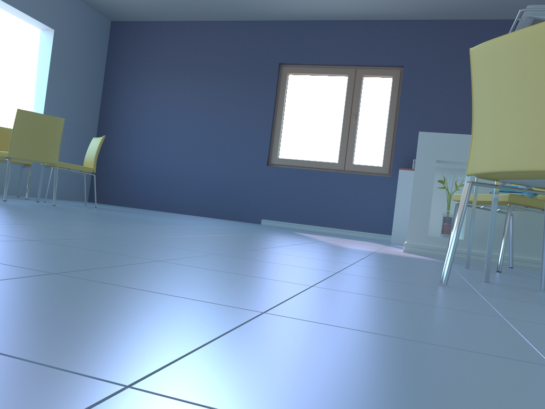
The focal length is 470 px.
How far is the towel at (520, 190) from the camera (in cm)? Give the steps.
Edges: (503, 188), (542, 193)
Actual span ≈ 20.8 cm
Span in the image = √((542 − 503)² + (193 − 188)²) = 39 px
Distance from the camera = focal length × actual span / span in the image = 470 × 20.8 / 39 = 250.7 cm
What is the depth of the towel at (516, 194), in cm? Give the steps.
Edges: (489, 193), (537, 196)
Actual span ≈ 25.2 cm
Span in the image = √((537 − 489)² + (196 − 193)²) = 48 px
Distance from the camera = focal length × actual span / span in the image = 470 × 25.2 / 48 = 246.8 cm
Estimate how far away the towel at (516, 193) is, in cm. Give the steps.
Edges: (491, 191), (537, 195)
Actual span ≈ 24.3 cm
Span in the image = √((537 − 491)² + (195 − 191)²) = 46 px
Distance from the camera = focal length × actual span / span in the image = 470 × 24.3 / 46 = 248.3 cm
